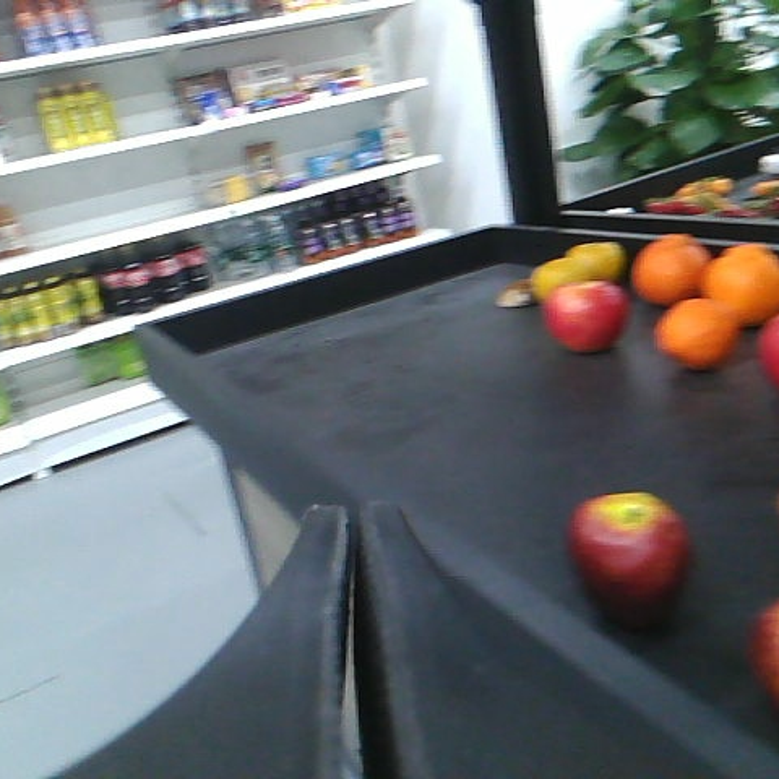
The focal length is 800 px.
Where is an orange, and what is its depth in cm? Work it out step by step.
Position in the image: (698, 331)
Edge pixels: (665, 315), (734, 350)
Span in pixels = √((734 − 665)² + (350 − 315)²) = 77 px
Physical span ≈ 8.2 cm
Distance from the camera = focal length × physical span ÷ span in pixels = 800 × 8.2 ÷ 77 = 85.2 cm
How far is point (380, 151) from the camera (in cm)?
328.9
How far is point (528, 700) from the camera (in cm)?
7.1
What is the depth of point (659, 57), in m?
2.72
